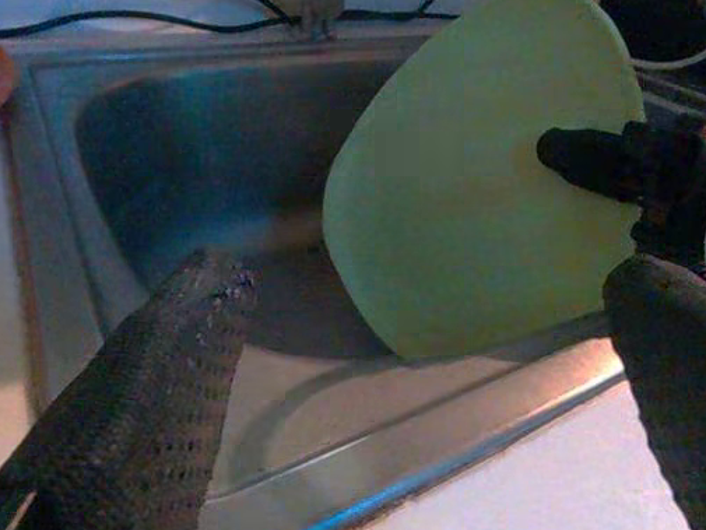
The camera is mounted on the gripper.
Who is nearer to the camera, the point at 418,91 or the point at 596,122?
Answer:
point at 596,122
What's the distance from my viewpoint to the plate @ 487,175? Give it in inches. Number only.
Answer:
12.0
Does the point at 197,347 or the point at 634,193 sit farther from the camera?
Answer:
point at 634,193
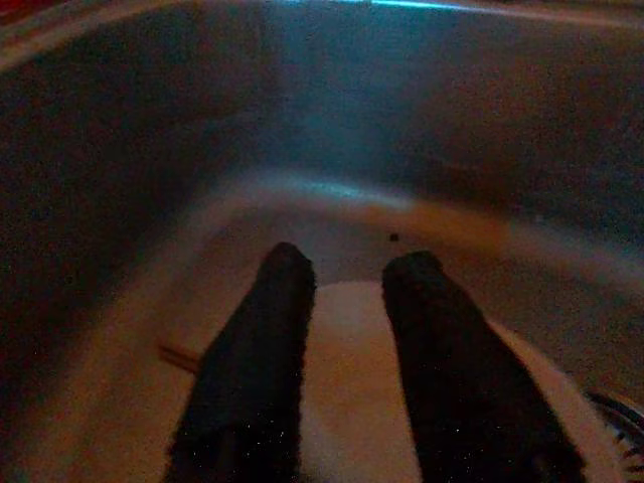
Who is nearer to the camera, the point at 236,187 or the point at 351,39?
Answer:
point at 351,39
What's the distance from my viewpoint to the point at 269,357? Give it in inches. Number only.
Answer:
2.4
Does the point at 548,415 or the point at 243,229 sit farther from the camera?
Answer:
point at 243,229
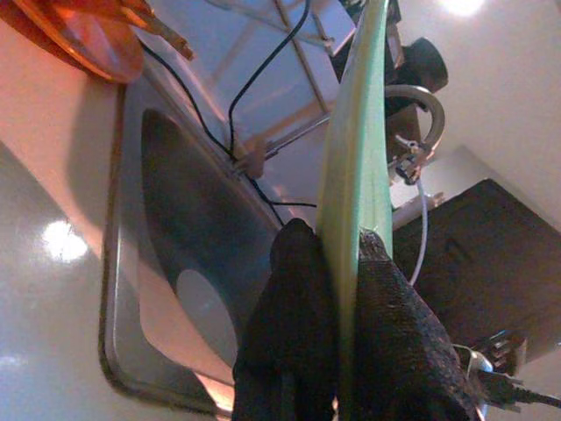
Who is nearer to the camera, the plate @ 350,175 or the point at 259,113?
Answer:
plate @ 350,175
What's the distance from my viewpoint to the point at 119,320? Give it in inches. Number only.
Answer:
7.0
Does the point at 130,96 or the point at 194,370 sit farther from the camera?
Answer:
point at 130,96
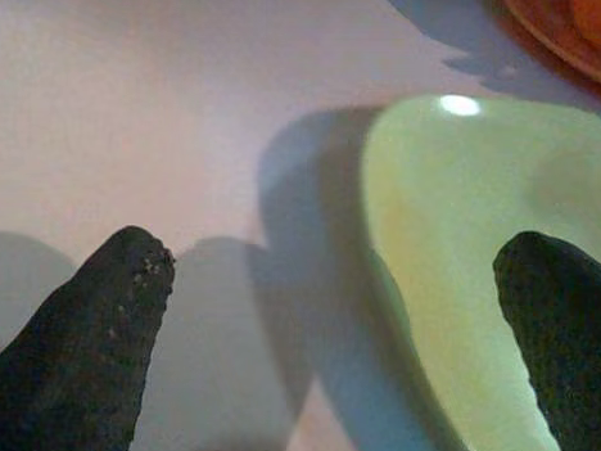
Who is nearer to the camera, the point at 443,419 or the point at 236,274?
Answer:
point at 443,419
What's the distance from my viewpoint to the point at 8,31? Give it in inches. Number only.
Answer:
7.9
Does the point at 527,305 or the point at 283,429 sit farther from the camera?
Answer:
point at 283,429
